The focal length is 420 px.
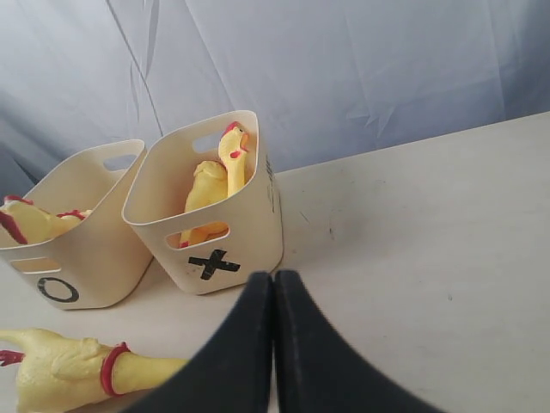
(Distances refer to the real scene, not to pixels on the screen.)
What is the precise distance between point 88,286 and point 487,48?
0.725 m

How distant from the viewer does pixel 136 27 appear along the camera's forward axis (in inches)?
30.58

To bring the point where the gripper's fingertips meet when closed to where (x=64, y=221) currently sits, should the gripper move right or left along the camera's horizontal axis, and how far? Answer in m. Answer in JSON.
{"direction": "left", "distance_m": 0.261}

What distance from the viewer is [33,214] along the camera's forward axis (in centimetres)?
46.4

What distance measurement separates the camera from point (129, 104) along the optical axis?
88.7cm

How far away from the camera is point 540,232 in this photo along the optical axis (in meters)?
0.480

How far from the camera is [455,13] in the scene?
688mm

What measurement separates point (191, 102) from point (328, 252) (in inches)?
18.23

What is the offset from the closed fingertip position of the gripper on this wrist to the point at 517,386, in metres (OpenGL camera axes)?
(0.205, -0.133, -0.240)

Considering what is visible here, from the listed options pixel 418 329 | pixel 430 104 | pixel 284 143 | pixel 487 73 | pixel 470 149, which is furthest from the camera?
pixel 284 143

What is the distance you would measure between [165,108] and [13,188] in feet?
1.861

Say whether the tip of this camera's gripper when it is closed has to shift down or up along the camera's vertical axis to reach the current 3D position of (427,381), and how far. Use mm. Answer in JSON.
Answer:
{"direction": "down", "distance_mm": 141}

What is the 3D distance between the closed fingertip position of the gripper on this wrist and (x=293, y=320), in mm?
33

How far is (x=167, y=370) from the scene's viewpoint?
0.434m

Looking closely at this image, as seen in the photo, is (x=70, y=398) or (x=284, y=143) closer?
(x=70, y=398)

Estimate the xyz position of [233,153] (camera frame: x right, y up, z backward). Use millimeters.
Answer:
(-61, 54, -646)

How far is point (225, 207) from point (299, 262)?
149 mm

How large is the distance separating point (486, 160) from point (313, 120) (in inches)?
13.43

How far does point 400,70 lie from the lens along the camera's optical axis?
29.80 inches

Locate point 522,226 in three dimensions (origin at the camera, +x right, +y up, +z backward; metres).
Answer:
(0.288, -0.044, -0.494)

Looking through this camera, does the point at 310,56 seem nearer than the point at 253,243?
No

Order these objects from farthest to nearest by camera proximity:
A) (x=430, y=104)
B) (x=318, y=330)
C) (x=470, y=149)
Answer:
1. (x=430, y=104)
2. (x=470, y=149)
3. (x=318, y=330)

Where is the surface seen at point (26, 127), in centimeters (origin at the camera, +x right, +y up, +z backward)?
(-56.5, 14.0, -97.7)

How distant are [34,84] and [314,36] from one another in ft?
1.937

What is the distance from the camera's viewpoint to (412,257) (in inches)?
20.00

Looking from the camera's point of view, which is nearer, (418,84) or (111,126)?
(418,84)

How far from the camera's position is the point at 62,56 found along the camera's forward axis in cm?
83.7
